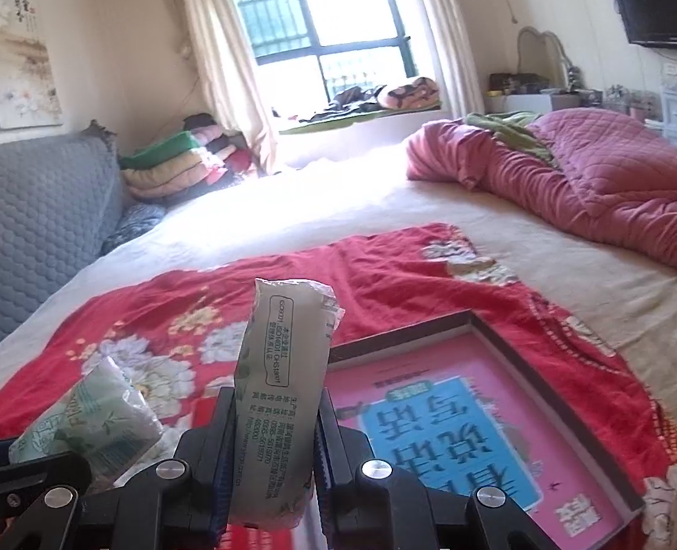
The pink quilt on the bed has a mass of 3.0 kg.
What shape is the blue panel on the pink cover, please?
The blue panel is rectangular.

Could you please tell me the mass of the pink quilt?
3.0 kg

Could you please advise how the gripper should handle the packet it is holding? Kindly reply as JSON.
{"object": "white printed packet", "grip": "gentle and steady, from both sides", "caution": "avoid squeezing hard, as the wrapper could crumple or tear"}

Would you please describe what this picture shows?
A gripper holds a printed packet above a bed in a bright bedroom, with folded bedding and a curtained window in the background.

Can you tell how far the surface at (2, 164) is from the camera?
It's 84cm away.

